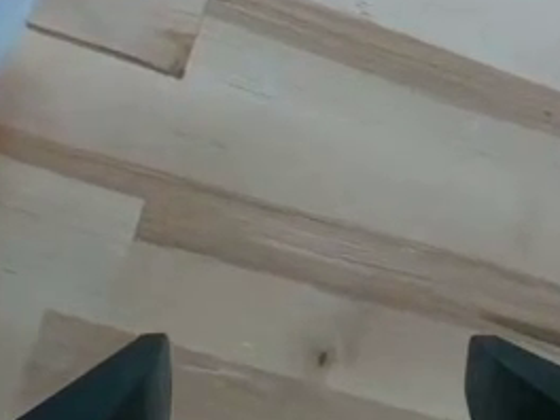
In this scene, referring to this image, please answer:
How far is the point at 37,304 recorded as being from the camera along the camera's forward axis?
22.3cm

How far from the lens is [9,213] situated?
22.5 cm

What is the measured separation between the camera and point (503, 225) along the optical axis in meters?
0.257

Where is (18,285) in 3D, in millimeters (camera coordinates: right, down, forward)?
(-85, 25, 222)

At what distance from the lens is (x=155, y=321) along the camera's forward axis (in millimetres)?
229

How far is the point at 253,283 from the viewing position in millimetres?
237

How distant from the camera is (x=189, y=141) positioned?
0.240 m

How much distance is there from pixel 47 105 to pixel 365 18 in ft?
0.385

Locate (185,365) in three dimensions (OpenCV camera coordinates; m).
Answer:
(-0.032, 0.052, 0.229)

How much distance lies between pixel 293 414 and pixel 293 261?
0.171 feet

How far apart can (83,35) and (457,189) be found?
0.143 meters

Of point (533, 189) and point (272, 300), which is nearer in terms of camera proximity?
point (272, 300)

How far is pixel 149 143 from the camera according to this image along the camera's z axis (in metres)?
0.237

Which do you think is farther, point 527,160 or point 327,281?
point 527,160

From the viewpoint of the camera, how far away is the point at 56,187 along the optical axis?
22.9cm

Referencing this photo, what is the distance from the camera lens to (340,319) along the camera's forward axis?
24.1 cm

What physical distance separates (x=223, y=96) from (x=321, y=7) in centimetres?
5.0

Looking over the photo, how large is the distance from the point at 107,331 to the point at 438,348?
0.116 m

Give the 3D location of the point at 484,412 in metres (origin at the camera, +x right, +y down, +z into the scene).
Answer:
(0.030, 0.030, 0.100)

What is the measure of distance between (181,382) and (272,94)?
0.105m

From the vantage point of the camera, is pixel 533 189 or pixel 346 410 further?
pixel 533 189
